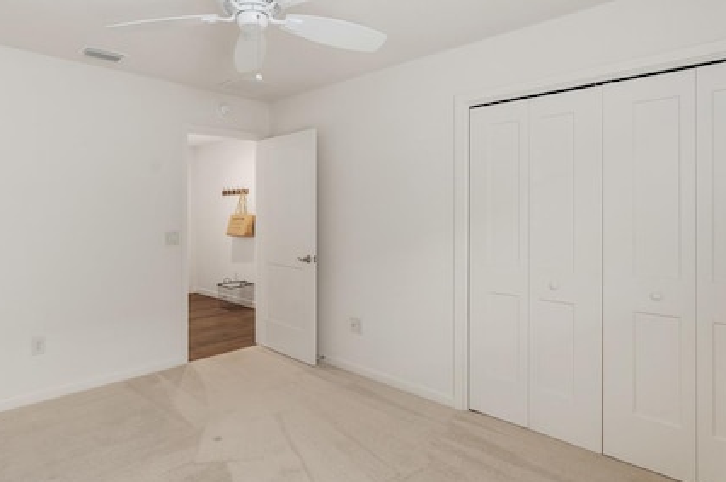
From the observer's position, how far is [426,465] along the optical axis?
2471 millimetres

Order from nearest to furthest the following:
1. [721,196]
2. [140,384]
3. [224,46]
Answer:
[721,196] < [224,46] < [140,384]

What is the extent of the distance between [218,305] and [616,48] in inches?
207

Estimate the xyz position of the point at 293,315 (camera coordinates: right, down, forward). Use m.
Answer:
(-0.66, 0.67, 4.03)

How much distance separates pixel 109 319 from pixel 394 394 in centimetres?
224

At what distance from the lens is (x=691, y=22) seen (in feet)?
7.54

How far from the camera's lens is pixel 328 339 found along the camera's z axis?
3974mm

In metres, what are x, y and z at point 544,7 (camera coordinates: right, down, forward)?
(0.96, -1.28, 2.49)

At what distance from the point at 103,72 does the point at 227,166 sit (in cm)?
326

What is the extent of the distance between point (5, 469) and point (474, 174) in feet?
10.4

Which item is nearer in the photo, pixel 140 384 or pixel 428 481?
pixel 428 481

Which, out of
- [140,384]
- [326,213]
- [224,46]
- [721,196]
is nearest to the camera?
[721,196]

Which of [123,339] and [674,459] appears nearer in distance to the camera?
[674,459]

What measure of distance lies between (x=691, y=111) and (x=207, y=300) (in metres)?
5.80

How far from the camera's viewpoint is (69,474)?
215 cm

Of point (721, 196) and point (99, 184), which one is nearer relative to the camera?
point (721, 196)

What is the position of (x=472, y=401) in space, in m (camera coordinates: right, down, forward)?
(0.70, 1.05, 3.17)

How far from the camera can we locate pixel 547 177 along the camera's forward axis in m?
2.78

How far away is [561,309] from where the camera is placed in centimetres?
280

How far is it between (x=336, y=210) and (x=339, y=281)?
62 centimetres

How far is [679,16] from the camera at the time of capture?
232 cm

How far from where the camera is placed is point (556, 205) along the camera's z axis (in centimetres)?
277

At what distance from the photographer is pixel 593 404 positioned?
8.94 ft
